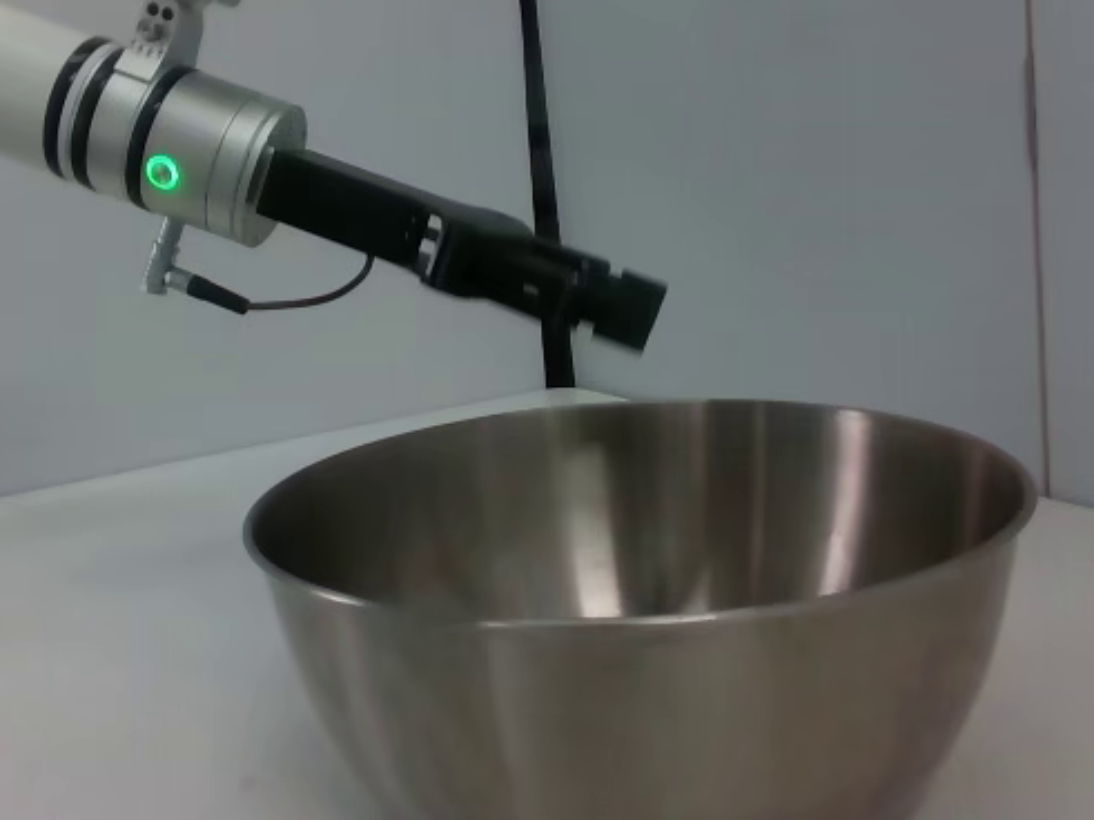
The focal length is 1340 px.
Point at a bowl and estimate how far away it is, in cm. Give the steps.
Location: (591, 674)
Endpoints: (279, 616), (999, 616)
Size in pixels = 999 - 279 = 720 px
True size ≈ 17.4 cm
Distance from the camera = focal length × true size / size in pixels = 1340 × 17.4 / 720 = 32.4 cm
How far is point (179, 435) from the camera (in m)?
0.865
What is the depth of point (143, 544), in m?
0.699
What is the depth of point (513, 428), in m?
0.493
